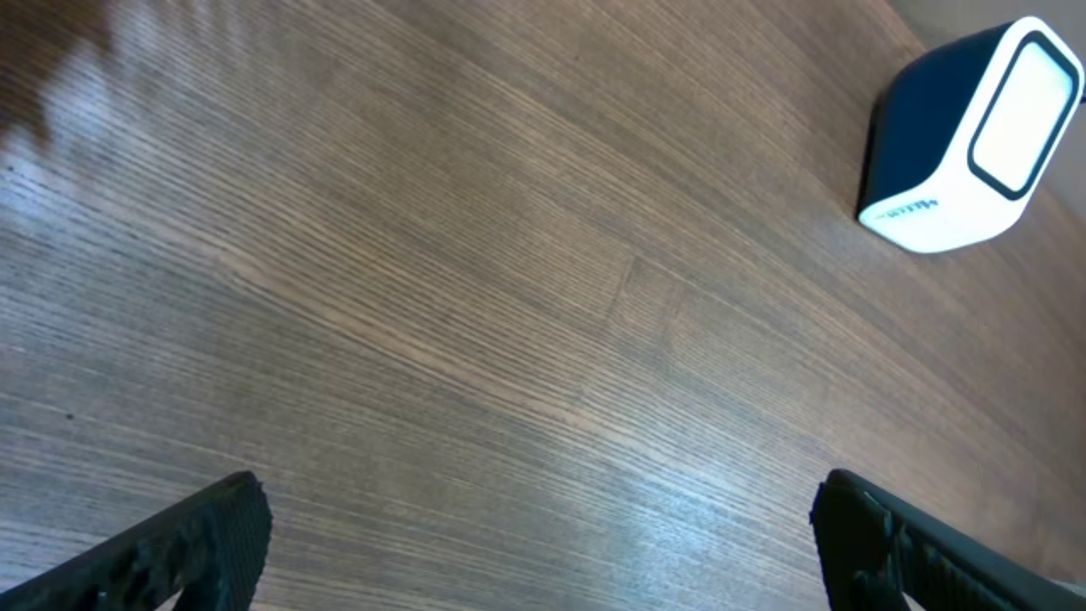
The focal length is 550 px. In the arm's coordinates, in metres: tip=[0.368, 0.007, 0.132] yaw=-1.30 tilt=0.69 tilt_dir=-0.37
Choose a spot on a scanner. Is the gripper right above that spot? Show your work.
Scanner: at (968, 136)
Where the gripper would land: (383, 413)
Gap right in the picture: about 0.312 m
Gap up in the picture: about 0.150 m
Picture right, in the arm's axes = (cos(yaw), sin(yaw)) = (cos(-1.30), sin(-1.30)) = (0.267, -0.964)
Picture up, in the arm's axes = (-sin(yaw), cos(yaw)) = (0.964, 0.267)
Move = gap right * picture right + gap up * picture up = 0.312 * (0.267, -0.964) + 0.150 * (0.964, 0.267) = (0.228, -0.261) m
Target = tip + move = (0.368, 0.007) + (0.228, -0.261) = (0.596, -0.254) m
Distance to move = sqrt(0.228^2 + (-0.261)^2) = 0.347 m
Lined up (within 0.02 m)? 0.347 >= 0.02, so no
